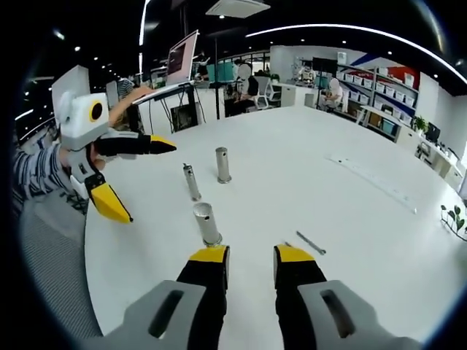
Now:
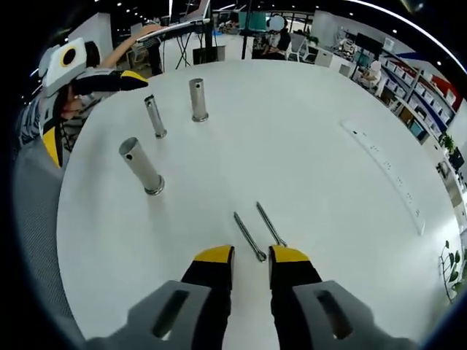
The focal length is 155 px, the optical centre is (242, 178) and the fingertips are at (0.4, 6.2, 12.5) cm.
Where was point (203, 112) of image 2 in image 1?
[228, 175]
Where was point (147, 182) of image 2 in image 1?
[210, 238]
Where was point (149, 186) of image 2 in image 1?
[211, 240]
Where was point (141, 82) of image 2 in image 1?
[170, 146]
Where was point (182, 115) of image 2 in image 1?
[207, 178]
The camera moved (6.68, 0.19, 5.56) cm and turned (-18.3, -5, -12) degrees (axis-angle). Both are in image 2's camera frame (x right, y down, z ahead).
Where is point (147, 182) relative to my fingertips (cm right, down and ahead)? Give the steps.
In image 1: (210, 238)
Lens distortion: too large to triangulate
Depth ≈ 13.4 cm
Right of the camera ≈ -9.5 cm
Down from the camera ≈ 0.4 cm
From the fingertips = (right, down, depth) - fingertips = (-9.5, 0.4, 13.4) - (0.4, 6.2, 12.5) = (-9.9, -5.8, 0.9) cm
Would closing now pinch that exact spot? no
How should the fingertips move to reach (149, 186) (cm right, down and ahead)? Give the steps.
In image 1: (211, 240)
Lens distortion: too large to triangulate
Depth ≈ 13.9 cm
Right of the camera ≈ -9.7 cm
Down from the camera ≈ 0.8 cm
From the fingertips = (right, down, depth) - fingertips = (-9.7, 0.8, 13.9) - (0.4, 6.2, 12.5) = (-10.1, -5.4, 1.4) cm
Would closing now pinch that exact spot? no
